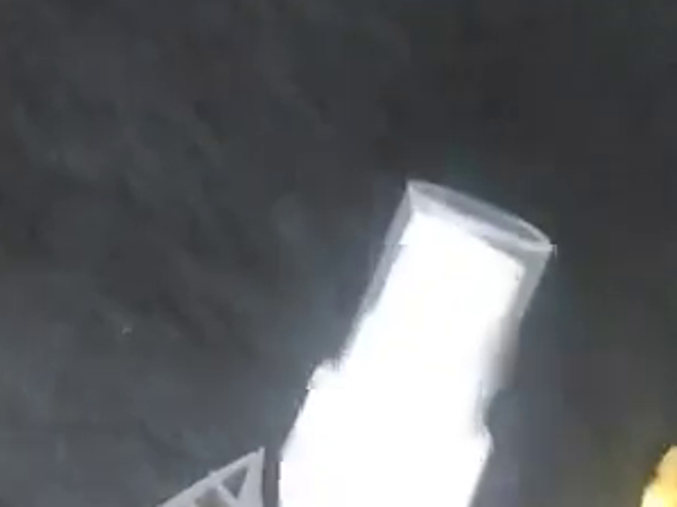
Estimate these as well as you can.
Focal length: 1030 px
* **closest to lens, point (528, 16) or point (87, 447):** point (528, 16)
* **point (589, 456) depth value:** 148 millimeters
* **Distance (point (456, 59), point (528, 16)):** 11 millimeters
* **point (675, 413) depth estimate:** 145 millimeters
